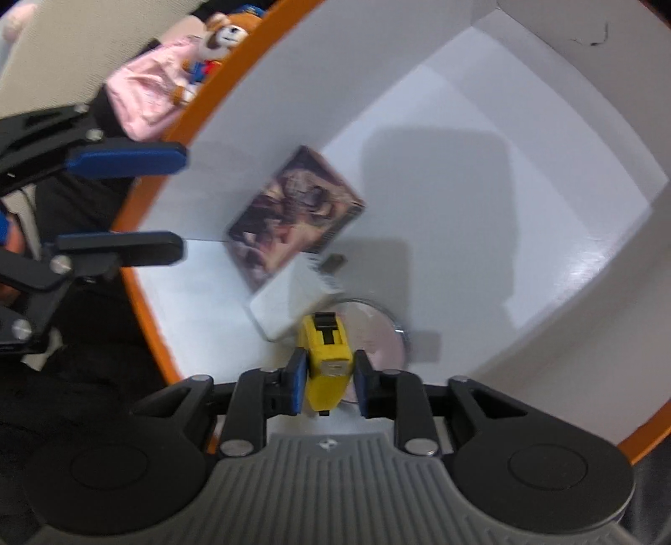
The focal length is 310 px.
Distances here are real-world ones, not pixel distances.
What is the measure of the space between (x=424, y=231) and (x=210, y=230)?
13.9cm

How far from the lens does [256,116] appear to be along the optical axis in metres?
0.14

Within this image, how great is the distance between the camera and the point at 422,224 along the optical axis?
182 mm

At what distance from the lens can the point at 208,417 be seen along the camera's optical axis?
0.08 metres

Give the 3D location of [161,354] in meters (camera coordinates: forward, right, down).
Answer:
(0.131, -0.079, 0.032)

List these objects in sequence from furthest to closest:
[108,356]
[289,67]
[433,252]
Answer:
[108,356]
[433,252]
[289,67]

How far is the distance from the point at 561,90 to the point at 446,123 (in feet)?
0.29

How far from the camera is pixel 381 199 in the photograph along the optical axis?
0.19 m

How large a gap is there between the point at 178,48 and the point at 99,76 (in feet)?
0.56

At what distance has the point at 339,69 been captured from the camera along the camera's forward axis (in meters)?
0.14

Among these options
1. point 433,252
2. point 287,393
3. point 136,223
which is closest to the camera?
point 287,393

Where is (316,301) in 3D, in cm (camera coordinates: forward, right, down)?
(18.0, -0.8, 0.9)

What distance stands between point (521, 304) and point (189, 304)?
0.617 ft

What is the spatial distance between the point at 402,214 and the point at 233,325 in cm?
12.2

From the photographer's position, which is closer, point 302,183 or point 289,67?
point 289,67

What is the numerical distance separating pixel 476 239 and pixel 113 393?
330 millimetres

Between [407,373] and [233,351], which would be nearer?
[407,373]

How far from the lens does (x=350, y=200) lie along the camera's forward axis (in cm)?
17.7

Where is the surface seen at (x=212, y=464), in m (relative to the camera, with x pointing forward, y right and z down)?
(0.051, -0.023, 0.034)

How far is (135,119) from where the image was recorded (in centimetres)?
22.7

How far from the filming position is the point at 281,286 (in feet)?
0.62

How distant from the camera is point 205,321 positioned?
0.546 ft

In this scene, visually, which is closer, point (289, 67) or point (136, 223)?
point (289, 67)
